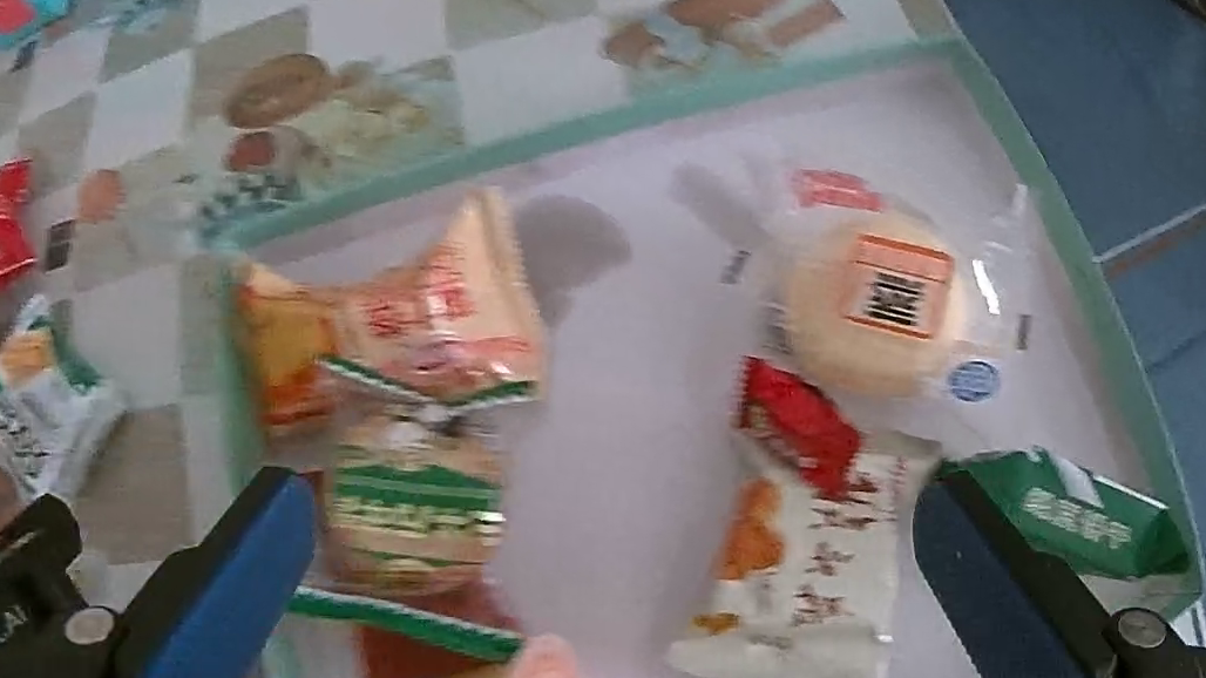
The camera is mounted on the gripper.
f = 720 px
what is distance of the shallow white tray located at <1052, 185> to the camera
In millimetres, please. About 222 millimetres.
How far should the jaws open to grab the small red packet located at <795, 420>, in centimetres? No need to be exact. Looks like 2 centimetres.
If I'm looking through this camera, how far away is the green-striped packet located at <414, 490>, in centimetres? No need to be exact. Maybe 18 centimetres.
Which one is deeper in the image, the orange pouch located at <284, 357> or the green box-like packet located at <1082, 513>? Probably the orange pouch.
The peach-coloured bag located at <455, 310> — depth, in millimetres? That's 211 millimetres.
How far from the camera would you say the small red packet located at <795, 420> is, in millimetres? 190 millimetres, roughly.
